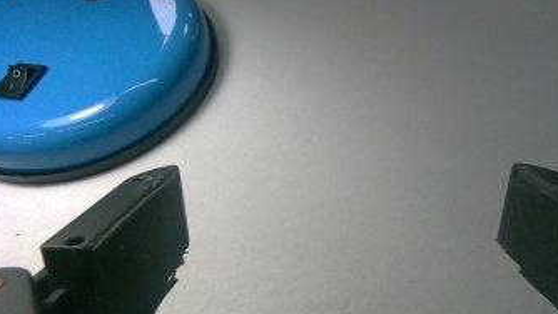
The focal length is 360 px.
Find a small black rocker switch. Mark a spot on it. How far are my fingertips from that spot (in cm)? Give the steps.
Where the fingertips would meet: at (345, 206), depth: about 11.2 cm
Small black rocker switch: at (17, 79), depth: about 16.0 cm
Forward = object depth - fingertip depth = 16.0 - 11.2 = 4.8 cm
Right of the fingertips: about -14.1 cm
Down from the fingertips: about -5.3 cm
Straight-line distance = sqrt(forward^2 + right^2 + down^2) = sqrt(4.8^2 + (-14.1)^2 + (-5.3)^2) = 15.8 cm
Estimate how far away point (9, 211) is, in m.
0.154
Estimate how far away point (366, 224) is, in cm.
14.4
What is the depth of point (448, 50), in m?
0.195
